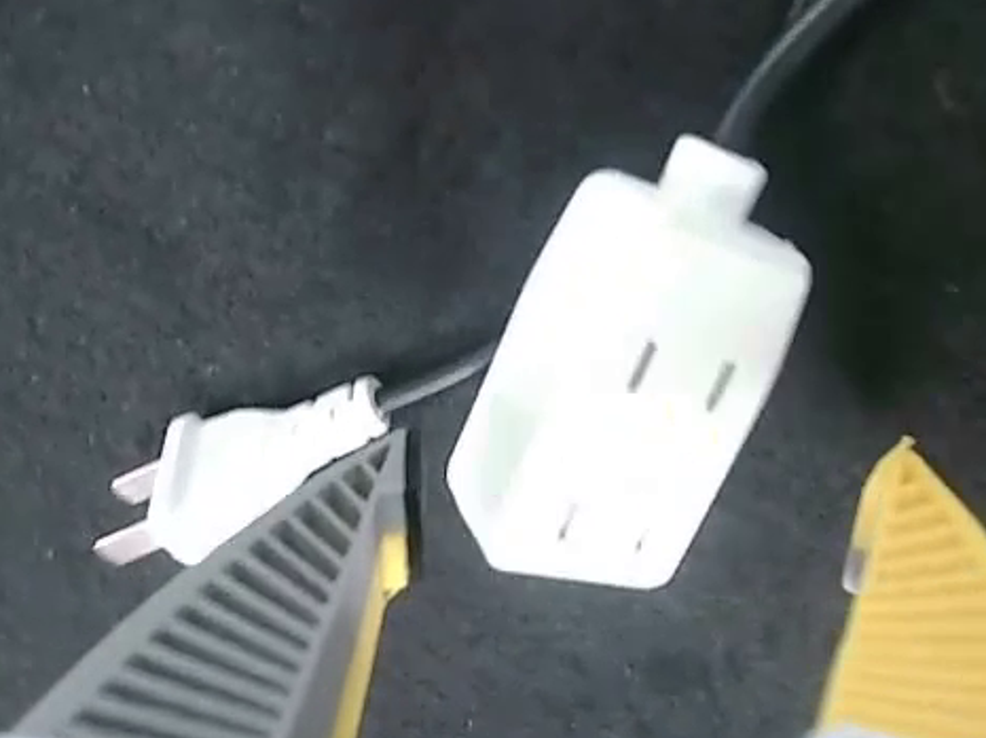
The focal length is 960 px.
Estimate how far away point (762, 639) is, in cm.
14.6
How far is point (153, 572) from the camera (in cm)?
18.0
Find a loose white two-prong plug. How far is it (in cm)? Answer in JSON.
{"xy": [238, 464], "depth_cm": 14.8}
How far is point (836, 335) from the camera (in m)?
0.132
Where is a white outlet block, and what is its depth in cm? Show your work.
Pixel: (627, 377)
Opposite edges: (513, 313), (752, 424)
Span in pixels = sqrt((752 - 513)^2 + (424 - 313)^2) = 264 px
Physical span: about 3.2 cm
Depth = focal length * physical span / span in pixels = 960 * 3.2 / 264 = 11.6 cm
